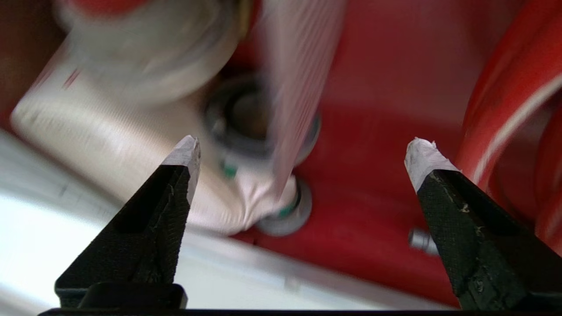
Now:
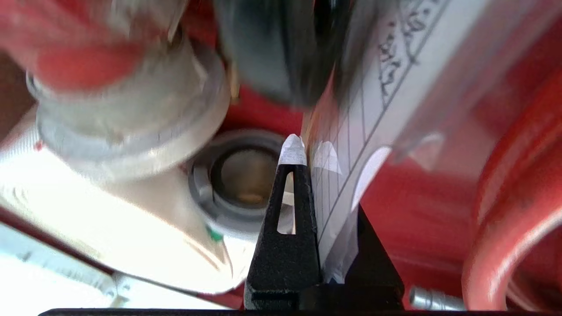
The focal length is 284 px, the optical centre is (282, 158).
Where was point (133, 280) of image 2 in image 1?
hidden
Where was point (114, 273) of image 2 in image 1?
hidden
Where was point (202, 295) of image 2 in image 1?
[218, 235]
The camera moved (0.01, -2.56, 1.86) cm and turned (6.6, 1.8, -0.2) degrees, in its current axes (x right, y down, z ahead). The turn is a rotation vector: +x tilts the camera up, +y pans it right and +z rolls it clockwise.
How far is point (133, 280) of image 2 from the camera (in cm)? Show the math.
In image 1: hidden, so can't triangulate
Estimated depth ≈ 37.8 cm
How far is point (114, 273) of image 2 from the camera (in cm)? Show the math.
In image 1: hidden, so can't triangulate
Estimated depth ≈ 37.3 cm
